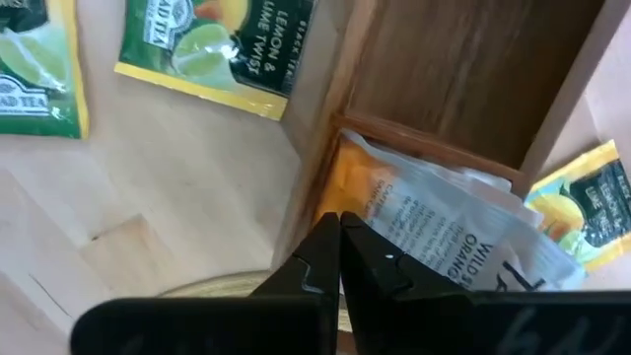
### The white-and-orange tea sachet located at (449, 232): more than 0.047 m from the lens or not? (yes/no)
Yes

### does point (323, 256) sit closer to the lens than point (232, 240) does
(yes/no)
Yes

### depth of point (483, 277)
About 0.088 m

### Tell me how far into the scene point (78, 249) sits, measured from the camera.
About 0.174 m

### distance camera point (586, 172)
About 0.157 m

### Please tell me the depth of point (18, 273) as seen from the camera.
About 0.178 m

